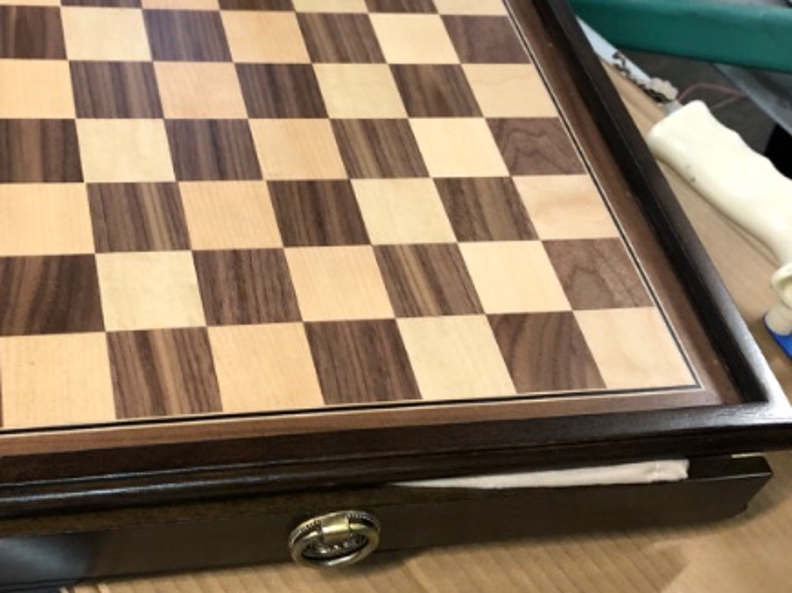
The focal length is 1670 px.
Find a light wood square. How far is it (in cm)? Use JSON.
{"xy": [455, 358], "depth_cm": 67.4}
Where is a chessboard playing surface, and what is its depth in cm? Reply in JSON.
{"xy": [229, 179], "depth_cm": 71.7}
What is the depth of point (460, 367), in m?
0.671
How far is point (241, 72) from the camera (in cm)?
76.8
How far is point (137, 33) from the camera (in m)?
0.770
